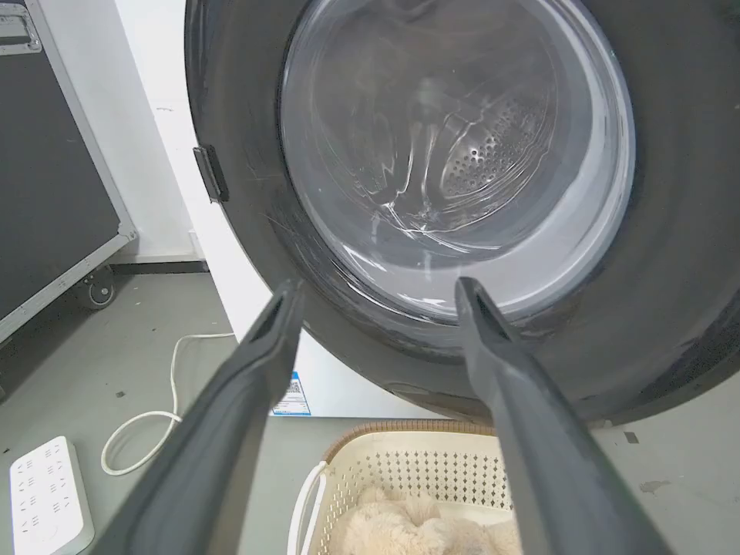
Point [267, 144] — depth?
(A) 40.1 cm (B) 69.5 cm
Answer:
A
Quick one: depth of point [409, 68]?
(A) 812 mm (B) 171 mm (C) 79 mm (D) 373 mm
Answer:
D
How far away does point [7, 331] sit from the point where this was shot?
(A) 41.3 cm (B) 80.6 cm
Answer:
B
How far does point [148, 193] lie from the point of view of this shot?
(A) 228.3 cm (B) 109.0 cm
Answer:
B
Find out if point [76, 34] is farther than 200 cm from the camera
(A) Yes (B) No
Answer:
B
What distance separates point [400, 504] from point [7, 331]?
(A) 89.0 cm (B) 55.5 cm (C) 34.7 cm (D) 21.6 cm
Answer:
A
